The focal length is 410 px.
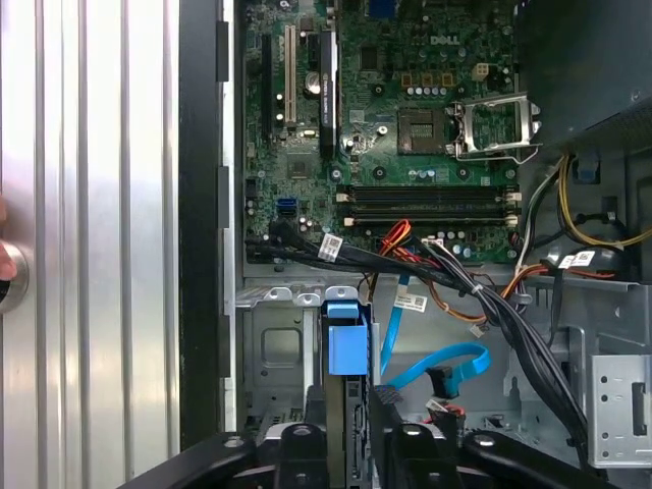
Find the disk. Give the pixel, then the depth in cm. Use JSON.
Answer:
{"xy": [352, 401], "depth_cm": 22.1}

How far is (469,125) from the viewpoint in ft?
1.163

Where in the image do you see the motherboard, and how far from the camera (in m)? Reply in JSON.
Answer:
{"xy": [408, 131], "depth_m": 0.360}

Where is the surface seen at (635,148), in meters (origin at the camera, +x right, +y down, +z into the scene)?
(0.255, -0.082, 0.327)

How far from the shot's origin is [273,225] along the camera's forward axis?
32.3 centimetres

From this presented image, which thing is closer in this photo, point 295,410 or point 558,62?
point 558,62

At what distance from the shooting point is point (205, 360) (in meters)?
0.200

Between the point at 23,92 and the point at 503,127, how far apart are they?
44.3 cm

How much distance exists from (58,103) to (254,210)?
0.214 meters

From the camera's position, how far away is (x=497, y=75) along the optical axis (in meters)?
0.361

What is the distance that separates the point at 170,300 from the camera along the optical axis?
14.71 inches

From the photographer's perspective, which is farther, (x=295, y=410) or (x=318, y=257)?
(x=295, y=410)

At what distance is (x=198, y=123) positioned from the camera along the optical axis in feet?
0.659

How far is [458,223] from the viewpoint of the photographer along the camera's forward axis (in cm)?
35.4

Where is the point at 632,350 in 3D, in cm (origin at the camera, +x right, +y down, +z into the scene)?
(17.7, 5.8, 22.9)

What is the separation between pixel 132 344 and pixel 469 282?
300 mm

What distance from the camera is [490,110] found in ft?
1.188

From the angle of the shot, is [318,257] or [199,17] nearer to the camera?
[199,17]

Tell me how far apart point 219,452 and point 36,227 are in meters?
0.371
